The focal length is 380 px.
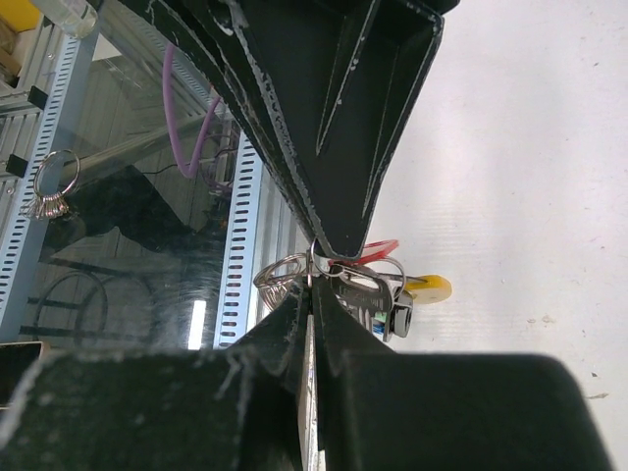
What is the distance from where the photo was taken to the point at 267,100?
104 millimetres

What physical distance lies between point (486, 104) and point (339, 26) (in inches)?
13.78

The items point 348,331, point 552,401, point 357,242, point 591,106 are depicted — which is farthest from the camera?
point 591,106

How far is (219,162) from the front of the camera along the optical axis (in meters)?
0.49

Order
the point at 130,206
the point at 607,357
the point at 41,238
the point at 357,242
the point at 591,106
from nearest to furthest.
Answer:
the point at 357,242 → the point at 607,357 → the point at 591,106 → the point at 130,206 → the point at 41,238

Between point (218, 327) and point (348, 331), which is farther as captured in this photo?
point (218, 327)

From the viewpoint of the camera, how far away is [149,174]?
0.52m

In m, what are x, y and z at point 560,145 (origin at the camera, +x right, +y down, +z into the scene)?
(0.242, -0.091, 0.373)

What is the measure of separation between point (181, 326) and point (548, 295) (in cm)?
38.0

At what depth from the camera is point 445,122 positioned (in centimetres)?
41.4

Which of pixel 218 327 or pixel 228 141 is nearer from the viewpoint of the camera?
pixel 218 327

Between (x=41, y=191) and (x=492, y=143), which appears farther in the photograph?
(x=41, y=191)

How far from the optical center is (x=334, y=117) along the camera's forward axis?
11.4 centimetres

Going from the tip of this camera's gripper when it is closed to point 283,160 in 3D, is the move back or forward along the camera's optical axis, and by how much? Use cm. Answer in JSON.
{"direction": "back", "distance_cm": 3.5}

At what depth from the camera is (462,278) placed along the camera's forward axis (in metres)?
0.36

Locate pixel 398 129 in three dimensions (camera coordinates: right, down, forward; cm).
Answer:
(2.7, -3.5, 12.2)

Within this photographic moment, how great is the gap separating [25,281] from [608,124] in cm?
73.3

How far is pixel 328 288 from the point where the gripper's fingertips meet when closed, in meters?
0.02

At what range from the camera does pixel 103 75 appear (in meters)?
0.61

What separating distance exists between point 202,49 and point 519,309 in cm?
33.7

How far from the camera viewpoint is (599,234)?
34.1 centimetres

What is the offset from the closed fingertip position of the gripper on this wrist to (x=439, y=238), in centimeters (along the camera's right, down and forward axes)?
(12.5, -1.7, 23.1)

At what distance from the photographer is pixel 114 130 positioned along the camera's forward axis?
1.861 feet

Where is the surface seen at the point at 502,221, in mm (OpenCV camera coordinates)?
(181, -16, 368)

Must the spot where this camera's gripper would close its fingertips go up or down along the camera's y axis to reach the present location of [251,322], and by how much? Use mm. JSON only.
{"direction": "down", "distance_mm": 74}

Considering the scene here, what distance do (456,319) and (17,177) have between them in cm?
66.6
